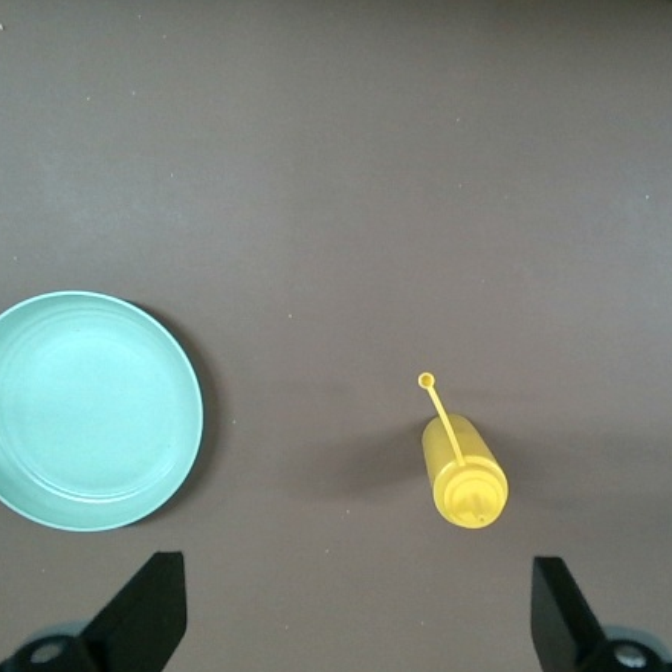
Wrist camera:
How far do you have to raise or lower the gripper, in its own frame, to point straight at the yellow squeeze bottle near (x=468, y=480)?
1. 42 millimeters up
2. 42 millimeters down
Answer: 2.
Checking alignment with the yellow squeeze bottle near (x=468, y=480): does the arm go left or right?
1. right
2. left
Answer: 1.
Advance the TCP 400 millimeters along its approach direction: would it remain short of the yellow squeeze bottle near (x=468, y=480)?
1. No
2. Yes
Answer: 1.
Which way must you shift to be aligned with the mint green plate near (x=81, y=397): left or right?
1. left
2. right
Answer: 1.
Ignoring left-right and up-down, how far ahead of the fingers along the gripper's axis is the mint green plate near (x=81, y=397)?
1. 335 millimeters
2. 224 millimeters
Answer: 1.
